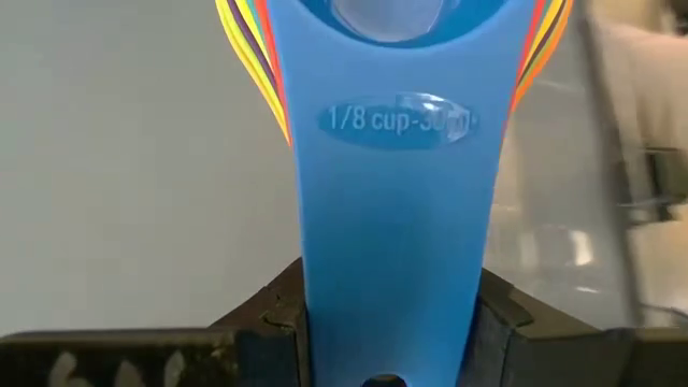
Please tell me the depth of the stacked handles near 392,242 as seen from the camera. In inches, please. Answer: Roughly 2.6 inches
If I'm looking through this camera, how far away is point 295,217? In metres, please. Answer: Roughly 0.274 metres
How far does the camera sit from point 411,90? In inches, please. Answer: Roughly 2.3 inches
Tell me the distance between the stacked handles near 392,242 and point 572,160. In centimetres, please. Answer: Roughly 33.0 centimetres
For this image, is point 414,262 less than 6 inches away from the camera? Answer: Yes
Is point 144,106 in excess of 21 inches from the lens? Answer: No
